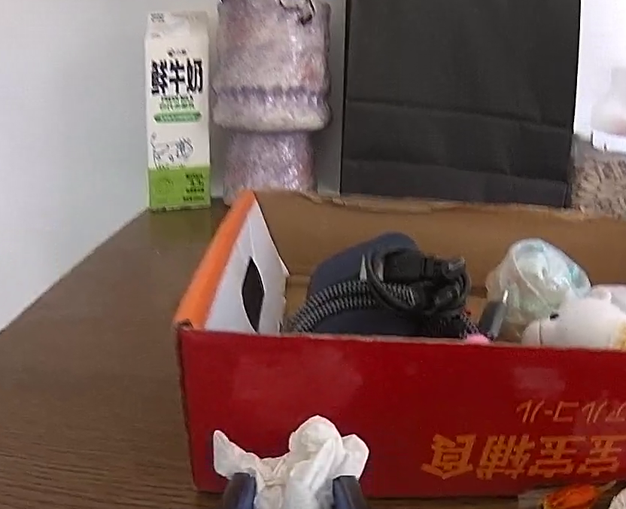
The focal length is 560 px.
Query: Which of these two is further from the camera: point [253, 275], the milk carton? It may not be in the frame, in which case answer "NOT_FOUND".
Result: The milk carton.
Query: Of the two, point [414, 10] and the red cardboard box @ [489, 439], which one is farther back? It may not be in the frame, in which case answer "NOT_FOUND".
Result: Point [414, 10].
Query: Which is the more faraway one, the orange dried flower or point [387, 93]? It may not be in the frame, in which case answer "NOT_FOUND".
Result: Point [387, 93].
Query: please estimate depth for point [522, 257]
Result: 32.0 cm.
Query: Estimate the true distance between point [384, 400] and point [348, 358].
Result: 2.0 cm.
